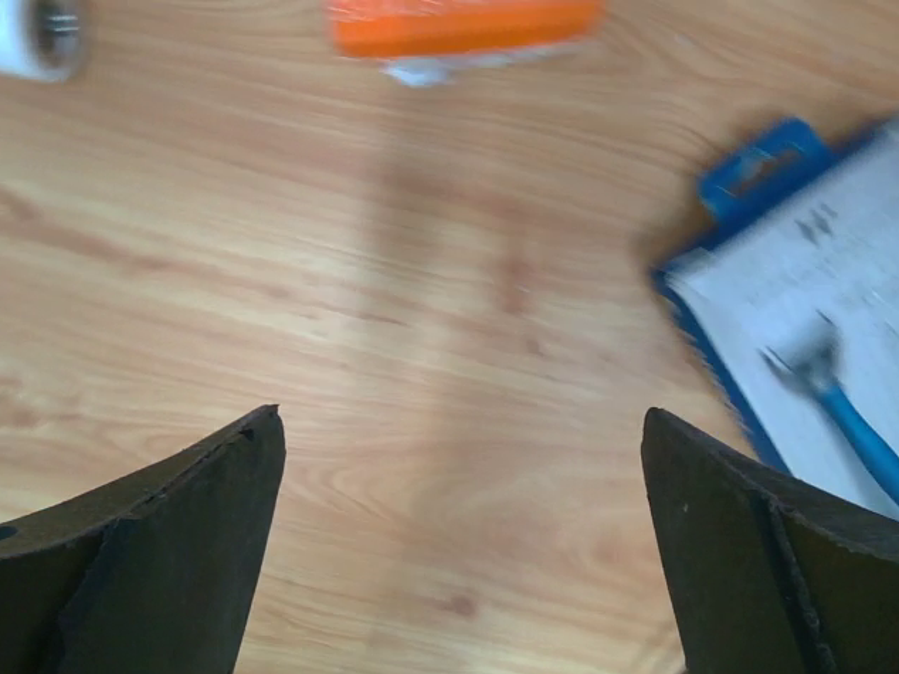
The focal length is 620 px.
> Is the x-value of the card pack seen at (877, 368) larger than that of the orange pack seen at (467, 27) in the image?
yes
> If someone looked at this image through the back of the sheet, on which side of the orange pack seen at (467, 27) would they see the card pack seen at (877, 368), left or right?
left
